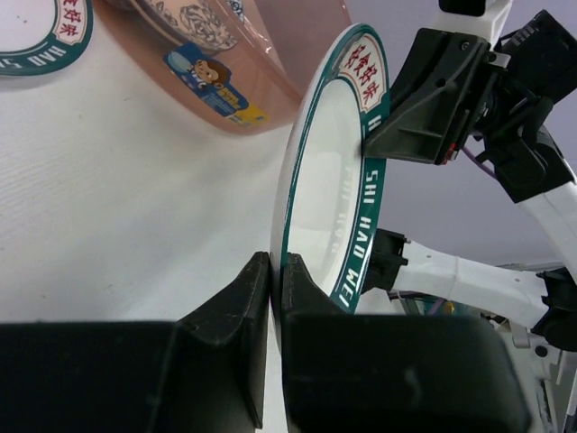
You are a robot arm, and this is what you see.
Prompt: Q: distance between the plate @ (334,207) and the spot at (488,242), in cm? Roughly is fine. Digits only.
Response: 67

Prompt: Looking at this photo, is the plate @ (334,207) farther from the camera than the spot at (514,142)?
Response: no

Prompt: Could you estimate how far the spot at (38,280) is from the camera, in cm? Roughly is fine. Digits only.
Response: 28

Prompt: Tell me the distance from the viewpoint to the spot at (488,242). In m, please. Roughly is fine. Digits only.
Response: 0.78

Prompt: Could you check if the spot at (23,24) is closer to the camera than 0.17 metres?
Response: no

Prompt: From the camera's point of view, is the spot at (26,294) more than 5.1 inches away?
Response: yes

